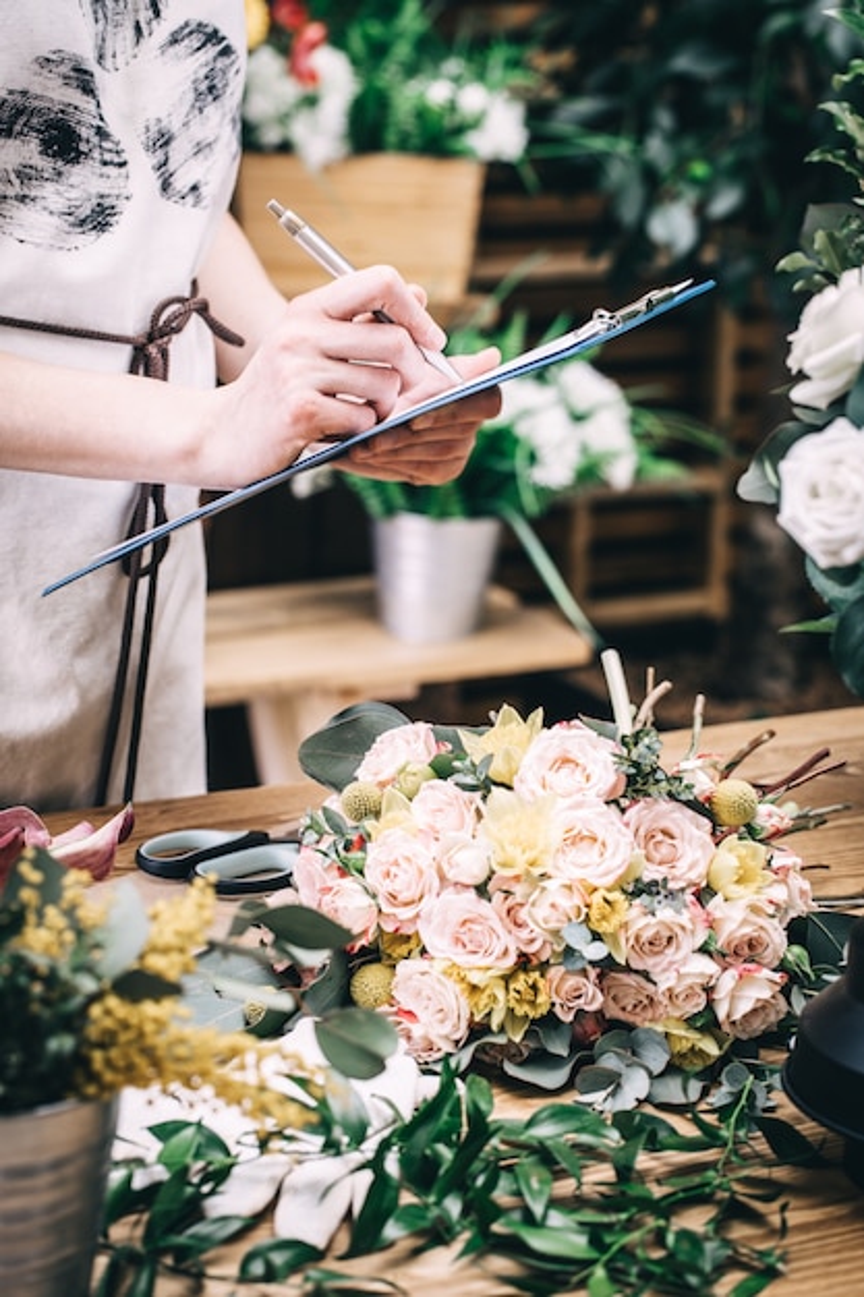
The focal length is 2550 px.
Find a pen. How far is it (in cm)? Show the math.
Location: (340, 270)
Endpoints: (270, 202), (461, 382)
Span in pixels = sqrt((461 - 270)^2 + (382 - 202)^2) = 262 px
Physical span: about 13.2 cm
Distance = focal length * physical span / span in pixels = 2550 * 13.2 / 262 = 128.5 cm
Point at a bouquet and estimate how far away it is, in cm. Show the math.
Location: (558, 896)
Endpoints: (309, 821), (807, 974)
Span in pixels = sqrt((807 - 309)^2 + (974 - 821)^2) = 521 px
Physical span: about 21.5 cm
Distance = focal length * physical span / span in pixels = 2550 * 21.5 / 521 = 105.2 cm
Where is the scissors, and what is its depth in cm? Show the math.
Location: (222, 858)
Endpoints: (135, 852), (293, 865)
Span in pixels = sqrt((293 - 135)^2 + (865 - 852)^2) = 159 px
Physical span: about 7.5 cm
Distance = focal length * physical span / span in pixels = 2550 * 7.5 / 159 = 120.3 cm
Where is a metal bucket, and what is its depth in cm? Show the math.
Location: (434, 574)
Endpoints: (407, 641), (456, 519)
Span in pixels = sqrt((456 - 407)^2 + (641 - 519)^2) = 131 px
Physical span: about 11.6 cm
Distance = focal length * physical span / span in pixels = 2550 * 11.6 / 131 = 225.8 cm
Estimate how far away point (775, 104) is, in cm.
238.5
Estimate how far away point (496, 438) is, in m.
2.270
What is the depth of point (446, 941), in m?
1.047
